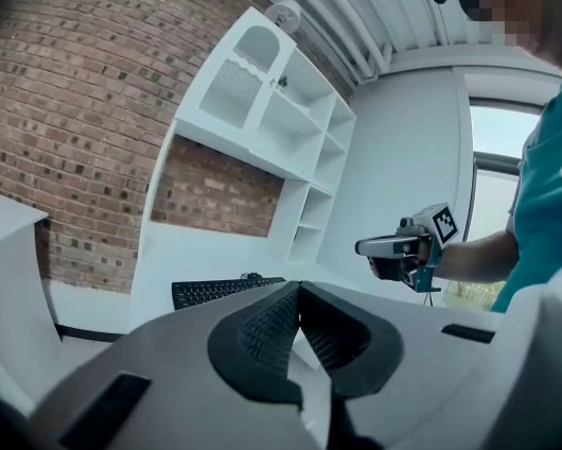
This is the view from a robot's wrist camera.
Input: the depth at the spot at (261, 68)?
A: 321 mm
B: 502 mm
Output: B: 502 mm
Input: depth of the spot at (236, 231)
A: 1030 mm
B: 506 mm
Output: A: 1030 mm
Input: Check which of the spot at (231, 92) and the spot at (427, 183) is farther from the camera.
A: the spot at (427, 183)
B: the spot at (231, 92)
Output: A: the spot at (427, 183)
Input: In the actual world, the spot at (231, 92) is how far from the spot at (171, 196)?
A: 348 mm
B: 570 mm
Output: B: 570 mm
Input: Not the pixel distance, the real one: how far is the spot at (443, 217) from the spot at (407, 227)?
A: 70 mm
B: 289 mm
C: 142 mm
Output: A: 70 mm
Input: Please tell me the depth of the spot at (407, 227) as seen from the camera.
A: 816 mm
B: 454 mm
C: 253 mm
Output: C: 253 mm
